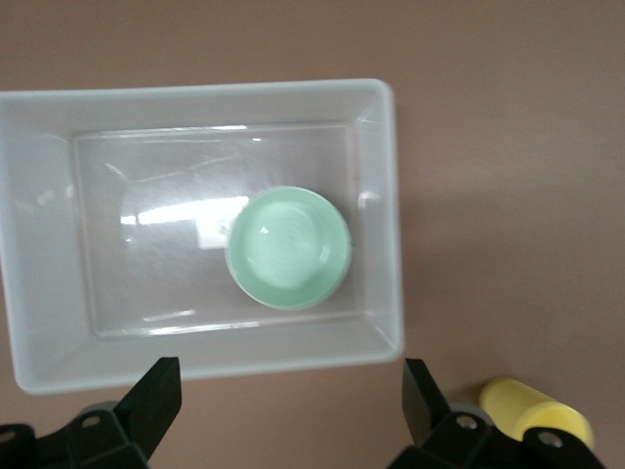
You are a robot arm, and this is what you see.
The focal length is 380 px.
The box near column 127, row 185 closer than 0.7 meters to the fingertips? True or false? True
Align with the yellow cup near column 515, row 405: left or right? right
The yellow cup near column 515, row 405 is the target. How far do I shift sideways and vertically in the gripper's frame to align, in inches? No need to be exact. right 9, down 5
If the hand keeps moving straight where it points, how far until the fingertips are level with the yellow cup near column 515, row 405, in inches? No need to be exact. 8
